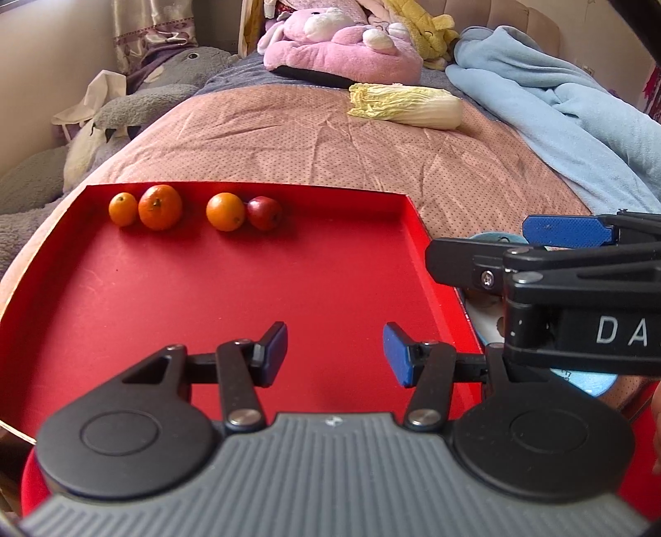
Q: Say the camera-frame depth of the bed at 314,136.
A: 0.413 m
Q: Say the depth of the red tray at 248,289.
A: 0.222 m
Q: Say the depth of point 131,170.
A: 0.308 m
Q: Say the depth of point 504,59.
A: 0.669 m
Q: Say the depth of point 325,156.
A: 0.384 m
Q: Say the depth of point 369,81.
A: 0.544 m
